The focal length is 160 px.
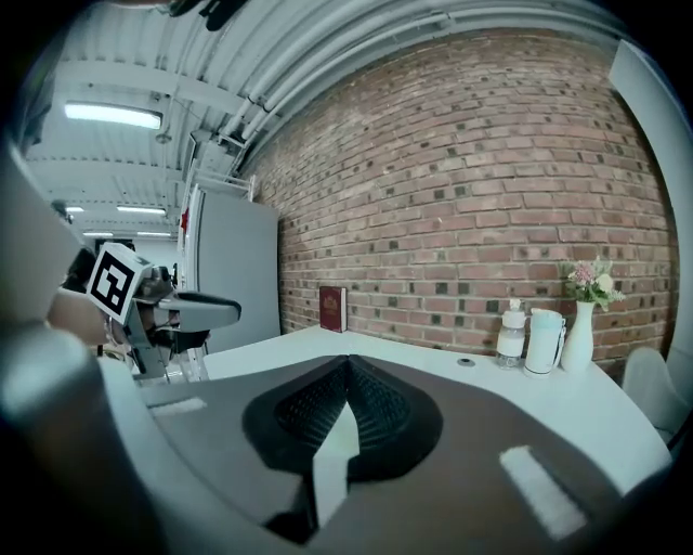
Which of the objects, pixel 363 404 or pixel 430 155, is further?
pixel 430 155

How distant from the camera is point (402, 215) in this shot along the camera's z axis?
2.013ft

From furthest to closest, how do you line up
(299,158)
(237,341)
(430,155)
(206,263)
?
(299,158) > (237,341) > (206,263) > (430,155)

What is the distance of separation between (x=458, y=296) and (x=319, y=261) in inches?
27.01

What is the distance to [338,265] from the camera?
818mm

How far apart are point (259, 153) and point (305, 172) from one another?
1192 mm

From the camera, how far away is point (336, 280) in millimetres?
828

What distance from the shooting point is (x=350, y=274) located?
773 mm

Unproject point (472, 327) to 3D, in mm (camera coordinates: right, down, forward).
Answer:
(423, 184, 469)

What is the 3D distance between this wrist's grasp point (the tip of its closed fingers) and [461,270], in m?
0.553

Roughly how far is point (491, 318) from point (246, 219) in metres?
1.258

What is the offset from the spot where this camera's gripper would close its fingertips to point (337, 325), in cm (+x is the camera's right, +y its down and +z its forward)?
(-5.2, 19.4, 65.7)

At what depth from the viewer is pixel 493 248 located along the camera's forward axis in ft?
1.404

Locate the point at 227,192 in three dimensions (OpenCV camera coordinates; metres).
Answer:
(-1.213, -0.818, 1.308)

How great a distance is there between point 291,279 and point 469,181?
3.530ft

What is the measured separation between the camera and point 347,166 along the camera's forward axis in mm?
765

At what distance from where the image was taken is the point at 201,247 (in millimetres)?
660

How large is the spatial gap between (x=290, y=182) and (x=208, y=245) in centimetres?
71.7

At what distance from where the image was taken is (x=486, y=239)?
17.28 inches

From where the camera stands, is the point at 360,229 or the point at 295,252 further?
the point at 295,252

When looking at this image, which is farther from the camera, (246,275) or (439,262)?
(246,275)

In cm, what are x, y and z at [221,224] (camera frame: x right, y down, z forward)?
(-69.8, -27.0, 73.7)

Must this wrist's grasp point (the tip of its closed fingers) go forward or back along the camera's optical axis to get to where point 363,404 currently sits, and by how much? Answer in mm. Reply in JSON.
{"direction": "back", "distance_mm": 28}

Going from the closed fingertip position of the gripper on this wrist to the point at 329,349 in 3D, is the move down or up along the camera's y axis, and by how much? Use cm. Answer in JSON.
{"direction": "down", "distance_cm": 23.1}

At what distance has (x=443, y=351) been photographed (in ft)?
1.657

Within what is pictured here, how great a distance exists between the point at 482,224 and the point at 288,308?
3.812 ft

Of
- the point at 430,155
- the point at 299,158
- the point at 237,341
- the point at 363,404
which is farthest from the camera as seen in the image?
the point at 299,158
